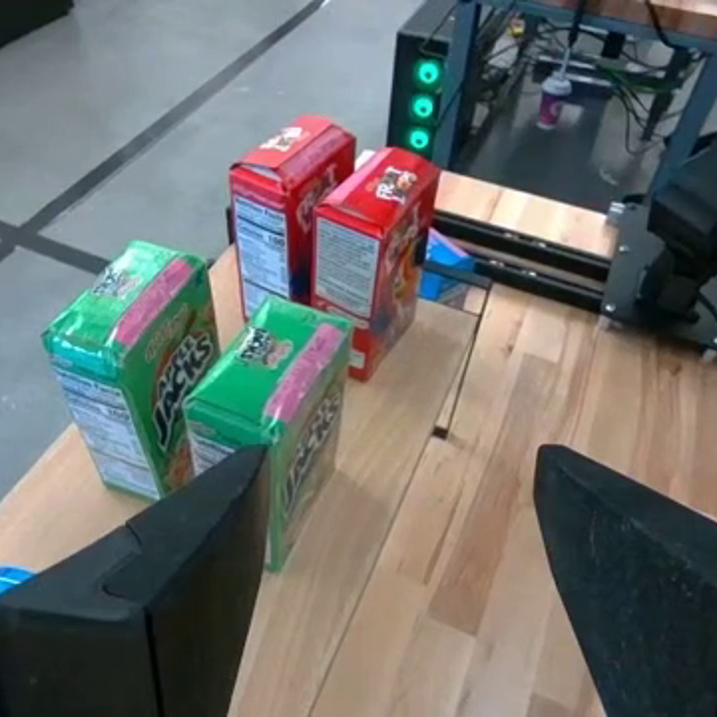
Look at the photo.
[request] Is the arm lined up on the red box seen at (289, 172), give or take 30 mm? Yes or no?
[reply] No
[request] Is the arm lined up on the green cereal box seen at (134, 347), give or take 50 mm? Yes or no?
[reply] No
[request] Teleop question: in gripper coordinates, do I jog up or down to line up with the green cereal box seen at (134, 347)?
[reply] Down
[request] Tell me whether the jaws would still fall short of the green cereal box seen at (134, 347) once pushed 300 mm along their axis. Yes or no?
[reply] No
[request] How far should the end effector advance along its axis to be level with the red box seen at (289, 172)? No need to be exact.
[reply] About 267 mm
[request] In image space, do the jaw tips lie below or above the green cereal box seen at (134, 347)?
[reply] Below
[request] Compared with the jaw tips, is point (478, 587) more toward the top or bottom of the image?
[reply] Bottom
